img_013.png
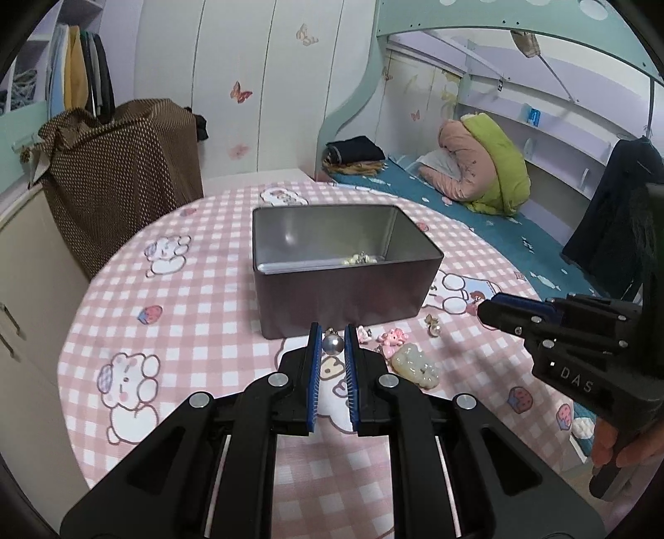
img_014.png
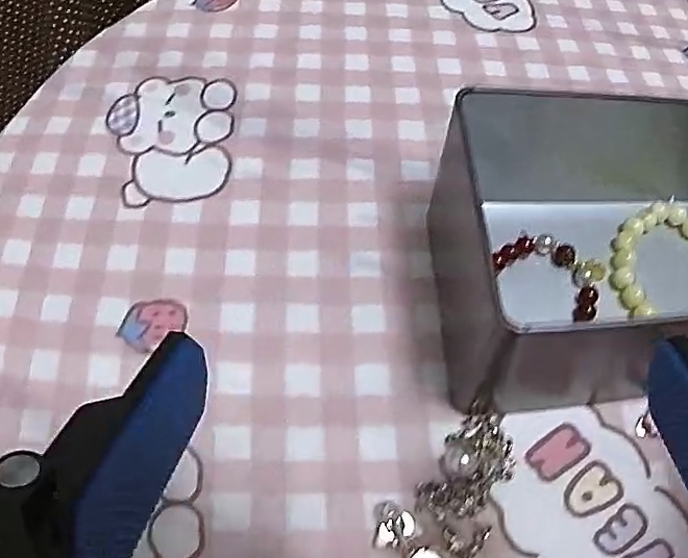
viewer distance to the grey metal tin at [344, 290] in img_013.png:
17.5cm
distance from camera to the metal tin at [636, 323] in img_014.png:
16.4cm
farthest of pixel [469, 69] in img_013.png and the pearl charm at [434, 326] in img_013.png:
pixel [469, 69] in img_013.png
